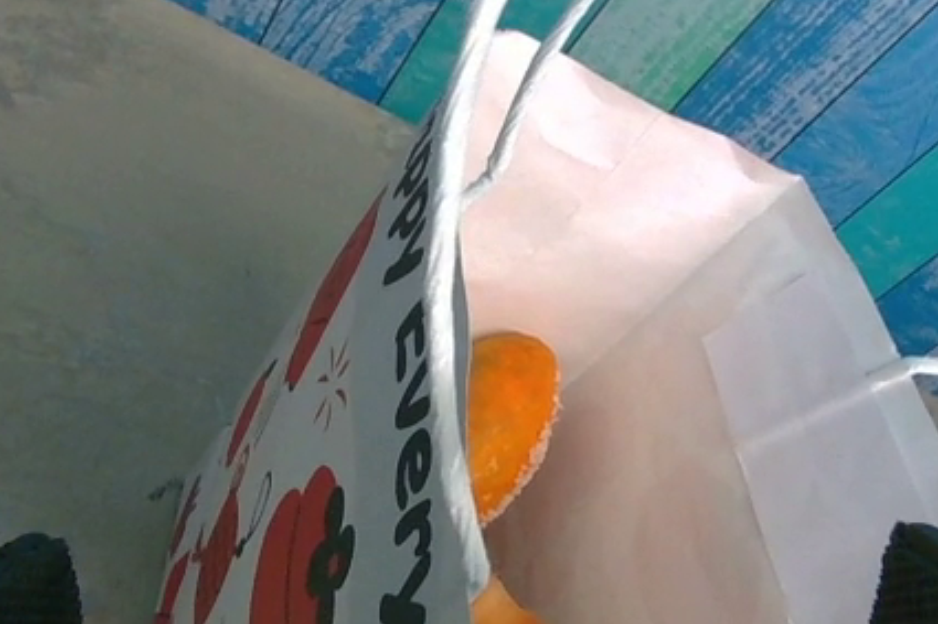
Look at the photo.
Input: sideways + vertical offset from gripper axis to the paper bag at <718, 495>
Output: right by 2.7 in, down by 3.7 in
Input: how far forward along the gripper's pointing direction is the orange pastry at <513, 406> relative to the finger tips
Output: about 6.7 in
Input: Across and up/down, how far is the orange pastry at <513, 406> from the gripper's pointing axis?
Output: right by 0.5 in, down by 3.9 in
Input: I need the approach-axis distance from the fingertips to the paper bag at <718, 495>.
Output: about 4.7 in
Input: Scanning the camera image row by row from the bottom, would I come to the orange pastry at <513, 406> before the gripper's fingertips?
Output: no
